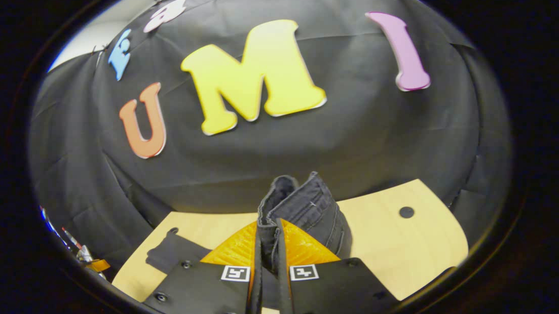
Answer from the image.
**What's the distance to the spot at column 234, row 116 from the camera position? (Unit: cm)**
Maybe 41 cm.

**How far is the spot at column 172, row 157 from me, looking through this camera? (Unit: cm)**
Roughly 50 cm.

**Find the depth of the spot at column 258, row 262. (Unit: cm)**
7 cm.

**Straight-line distance, the spot at column 365, row 258 to the spot at column 158, row 188? (Unit: cm)**
Just about 79 cm.

**i need the depth for the spot at column 398, row 193
(Unit: cm)**
Somewhere near 41 cm.

**I need to know: is the spot at column 198, row 231 nearer the camera than the spot at column 365, row 258 is? Reply YES or NO.**
NO

**Looking at this photo, what's the depth of the spot at column 158, row 188? (Unit: cm)**
About 56 cm from the camera.

